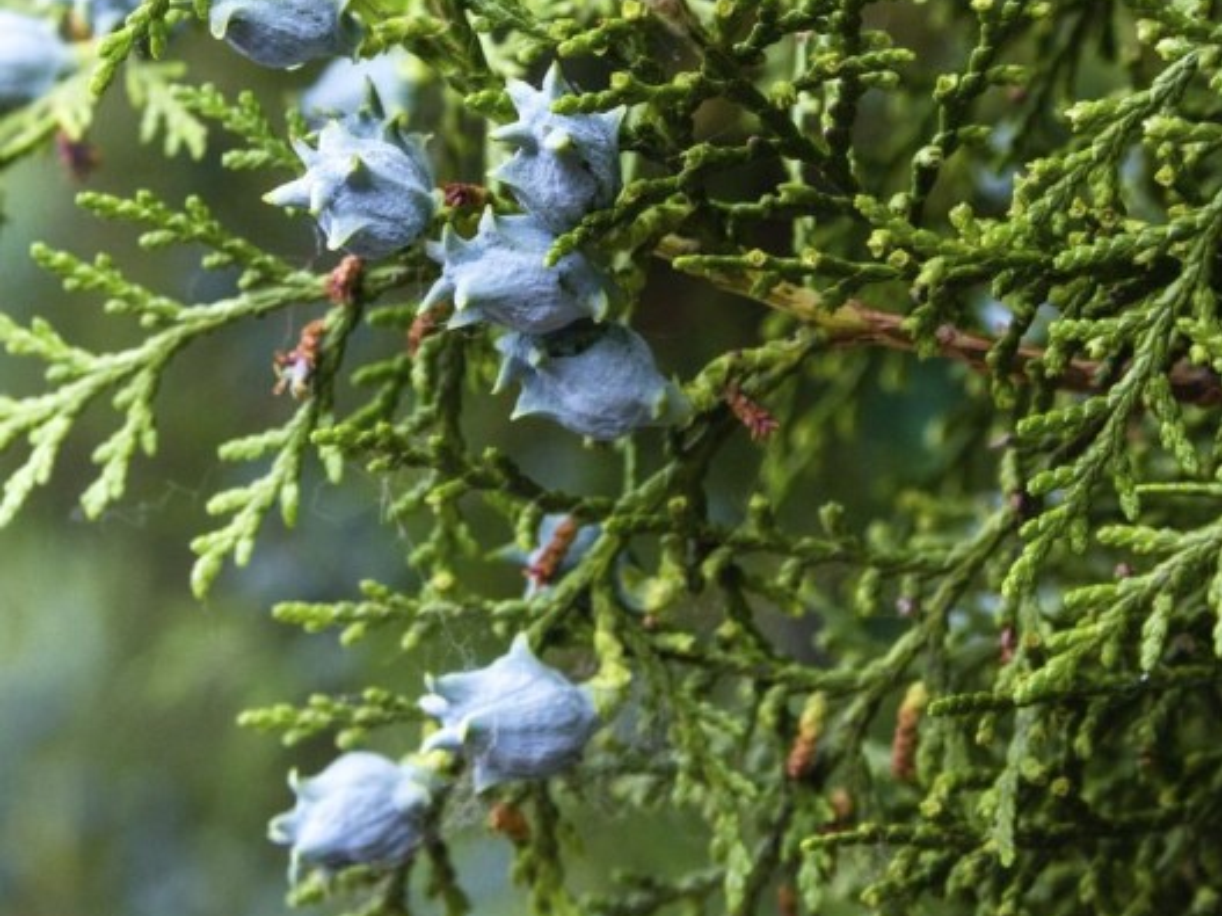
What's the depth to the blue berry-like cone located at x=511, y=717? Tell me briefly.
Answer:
Close to 0.265 m.
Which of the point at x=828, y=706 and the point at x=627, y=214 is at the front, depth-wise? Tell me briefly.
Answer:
The closer one is the point at x=627, y=214.
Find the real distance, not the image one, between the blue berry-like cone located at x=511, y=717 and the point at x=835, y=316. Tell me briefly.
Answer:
My estimate is 0.052 m.
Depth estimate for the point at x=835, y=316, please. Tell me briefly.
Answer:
It's 0.280 m away.
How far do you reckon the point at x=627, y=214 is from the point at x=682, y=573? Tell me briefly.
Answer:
It's about 0.046 m.
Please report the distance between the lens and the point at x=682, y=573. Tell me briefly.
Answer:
Depth: 0.286 m.
